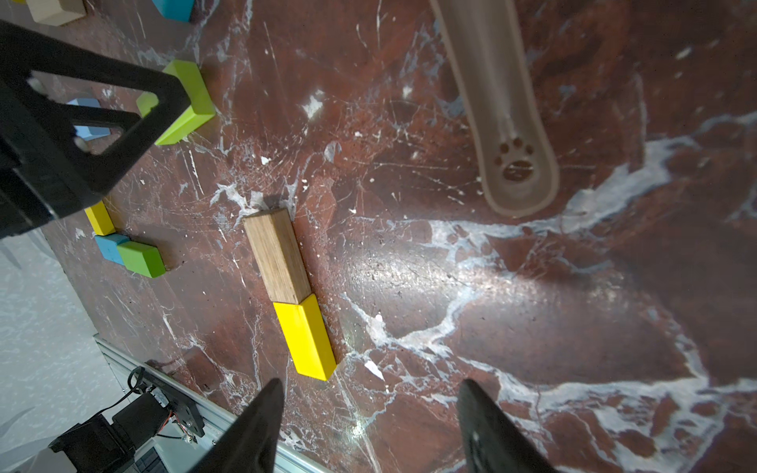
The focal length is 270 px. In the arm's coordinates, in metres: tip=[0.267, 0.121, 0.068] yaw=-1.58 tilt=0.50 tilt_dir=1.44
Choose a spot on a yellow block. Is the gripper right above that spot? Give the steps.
Yellow block: pixel (301, 319)
Going straight down, the gripper lands at: (426, 293)
Gap right in the image ≈ -0.082 m
Gap up in the image ≈ -0.037 m
Image right, in the arm's axes = (cos(yaw), sin(yaw)) = (cos(-1.58), sin(-1.58)) = (-0.009, -1.000)
Image up, in the arm's axes = (-sin(yaw), cos(yaw)) = (1.000, -0.009)
Move = gap right × image right + gap up × image up = -0.082 × (-0.009, -1.000) + (-0.037) × (1.000, -0.009) = (-0.036, 0.082) m
New position = tip + move = (0.267, 0.121) + (-0.036, 0.082) = (0.231, 0.203) m
Length of the move = √((-0.036)² + 0.082²) = 0.090 m
Lined up (within 0.02 m)? 0.090 ≥ 0.02, so no
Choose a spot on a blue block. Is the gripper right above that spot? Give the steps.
Blue block: pixel (111, 240)
Going straight down, the gripper lands at: (426, 293)
Gap right in the image ≈ -0.368 m
Gap up in the image ≈ -0.040 m, after correcting for the viewing angle (in raw pixels, the point is above the landing spot)
Image right, in the arm's axes = (cos(yaw), sin(yaw)) = (cos(-1.58), sin(-1.58)) = (-0.009, -1.000)
Image up, in the arm's axes = (-sin(yaw), cos(yaw)) = (1.000, -0.009)
Move = gap right × image right + gap up × image up = -0.368 × (-0.009, -1.000) + (-0.040) × (1.000, -0.009) = (-0.037, 0.368) m
New position = tip + move = (0.267, 0.121) + (-0.037, 0.368) = (0.230, 0.489) m
Length of the move = √((-0.037)² + 0.368²) = 0.370 m
Lined up (within 0.02 m)? 0.370 ≥ 0.02, so no
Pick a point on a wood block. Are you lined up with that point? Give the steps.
Wood block: pixel (269, 230)
Going straight down, the gripper lands at: (426, 293)
Gap right in the image ≈ -0.098 m
Gap up in the image ≈ 0.022 m
Image right, in the arm's axes = (cos(yaw), sin(yaw)) = (cos(-1.58), sin(-1.58)) = (-0.009, -1.000)
Image up, in the arm's axes = (-sin(yaw), cos(yaw)) = (1.000, -0.009)
Move = gap right × image right + gap up × image up = -0.098 × (-0.009, -1.000) + 0.022 × (1.000, -0.009) = (0.023, 0.098) m
New position = tip + move = (0.267, 0.121) + (0.023, 0.098) = (0.290, 0.219) m
Length of the move = √(0.023² + 0.098²) = 0.101 m
Lined up (within 0.02 m)? 0.101 ≥ 0.02, so no
